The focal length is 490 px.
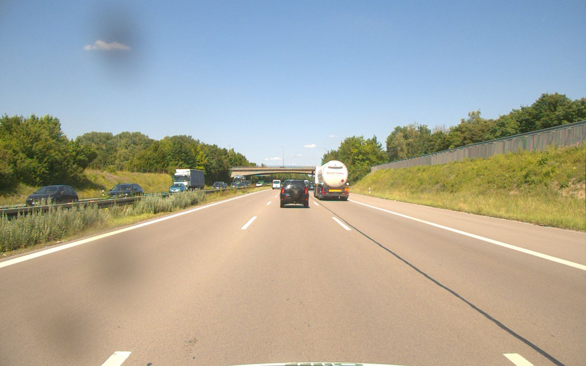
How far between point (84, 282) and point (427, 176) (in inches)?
2241

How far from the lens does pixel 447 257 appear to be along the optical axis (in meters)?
10.4

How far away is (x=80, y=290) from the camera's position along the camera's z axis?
6.89 metres

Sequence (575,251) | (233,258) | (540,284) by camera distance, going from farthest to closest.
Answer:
1. (575,251)
2. (233,258)
3. (540,284)

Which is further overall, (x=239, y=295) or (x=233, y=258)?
(x=233, y=258)

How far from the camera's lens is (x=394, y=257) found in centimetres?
1014

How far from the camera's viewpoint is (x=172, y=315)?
220 inches

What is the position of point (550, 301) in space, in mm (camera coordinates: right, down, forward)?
(3371, 1541, 6580)

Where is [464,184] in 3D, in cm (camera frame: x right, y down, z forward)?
(1457, 34, 4304)

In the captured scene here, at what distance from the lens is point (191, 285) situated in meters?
7.33

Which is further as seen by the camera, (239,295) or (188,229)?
(188,229)

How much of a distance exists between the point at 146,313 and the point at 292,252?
524 cm

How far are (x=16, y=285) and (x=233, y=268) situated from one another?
11.1 feet

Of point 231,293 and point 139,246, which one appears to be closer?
point 231,293

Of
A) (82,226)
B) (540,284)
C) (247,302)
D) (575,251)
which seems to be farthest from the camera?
(82,226)

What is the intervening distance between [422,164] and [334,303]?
67.9 meters

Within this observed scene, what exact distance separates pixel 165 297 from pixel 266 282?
5.59 feet

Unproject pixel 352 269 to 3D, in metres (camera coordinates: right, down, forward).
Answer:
(0.97, 1.52, 8.73)

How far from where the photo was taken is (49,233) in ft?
41.4

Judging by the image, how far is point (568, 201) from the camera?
77.2 feet

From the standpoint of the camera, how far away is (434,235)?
48.5 feet

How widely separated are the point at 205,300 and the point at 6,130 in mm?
73289

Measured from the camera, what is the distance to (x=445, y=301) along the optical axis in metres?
6.50
